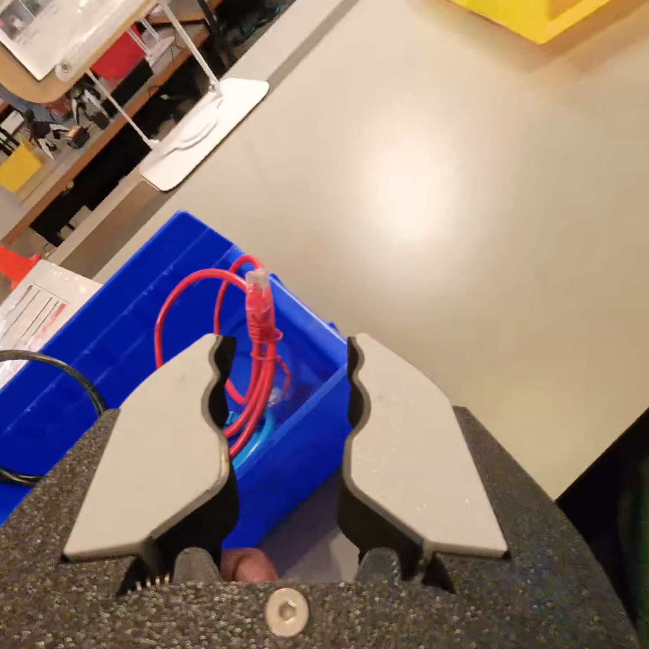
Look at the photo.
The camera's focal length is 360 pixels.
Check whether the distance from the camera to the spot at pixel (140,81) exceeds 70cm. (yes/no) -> yes
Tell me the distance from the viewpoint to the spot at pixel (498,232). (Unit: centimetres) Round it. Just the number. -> 29
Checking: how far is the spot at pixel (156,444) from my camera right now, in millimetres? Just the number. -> 75
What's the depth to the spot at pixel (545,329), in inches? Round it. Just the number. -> 9
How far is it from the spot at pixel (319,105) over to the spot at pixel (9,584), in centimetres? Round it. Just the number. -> 54
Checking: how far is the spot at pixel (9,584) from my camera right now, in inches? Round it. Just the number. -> 2
